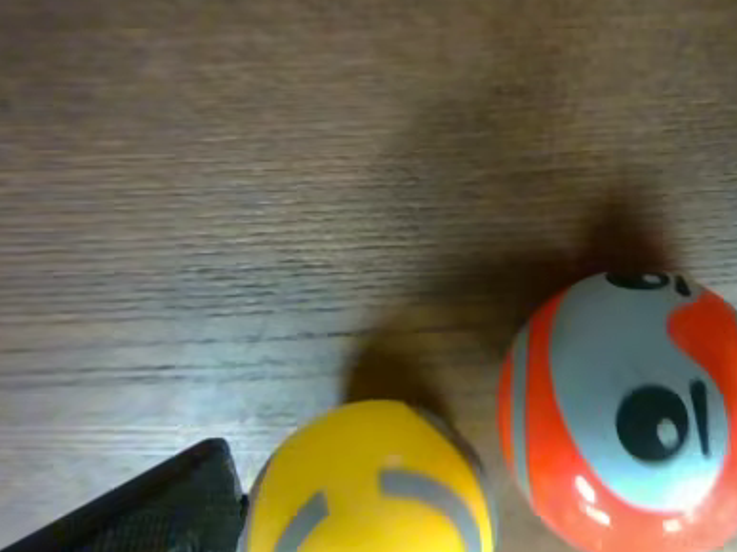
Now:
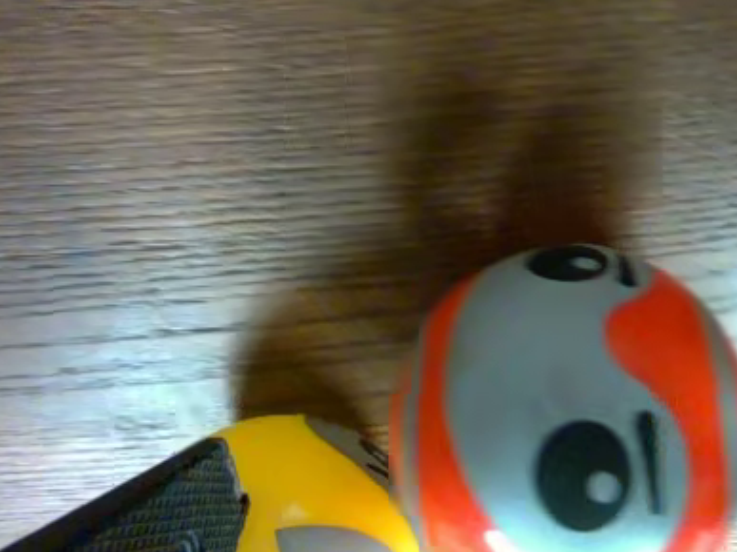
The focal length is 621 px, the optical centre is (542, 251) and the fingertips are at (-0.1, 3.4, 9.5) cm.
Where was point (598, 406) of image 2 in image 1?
[664, 375]
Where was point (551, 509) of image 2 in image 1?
[628, 448]
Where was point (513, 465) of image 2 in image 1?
[603, 416]
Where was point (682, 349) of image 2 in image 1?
[724, 339]
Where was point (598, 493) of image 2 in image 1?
[663, 438]
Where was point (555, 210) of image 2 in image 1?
[622, 245]
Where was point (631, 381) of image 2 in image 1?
[687, 360]
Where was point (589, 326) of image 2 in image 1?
[656, 321]
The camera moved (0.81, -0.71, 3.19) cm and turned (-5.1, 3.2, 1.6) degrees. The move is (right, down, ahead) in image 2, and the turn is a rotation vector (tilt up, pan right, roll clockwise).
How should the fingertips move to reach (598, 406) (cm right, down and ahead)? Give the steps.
Same point in image 1: (664, 375)
Lens distortion: small
Without the rotation = (664, 375) rotated by (5.1, -3.2, -1.6) degrees = (630, 315)
Disparity in y = 315 - 406 = -91 px
Pixels from centre = 315 - 251 = 64 px
Depth = (focal length * move down - pixels from centre * move ahead) / disparity = (621 * (-0.71) - 64 * 3.19) / (-91) = (-440.91 - 204.16) / (-91) = -645.07 / (-91) = 7.1 cm
Right of the camera = (x - centre x) * depth / focal length = (598 - 542) * 7.1 / 621 = 0.6 cm
Down from the camera = (y - centre y) * depth / focal length = (406 - 251) * 7.1 / 621 = 1.8 cm
From the fingertips = (right, down, depth) - fingertips = (0.6, 1.8, 7.1) - (-0.1, 3.4, 9.5) = (0.7, -1.6, -2.4) cm
Between the fingers? no
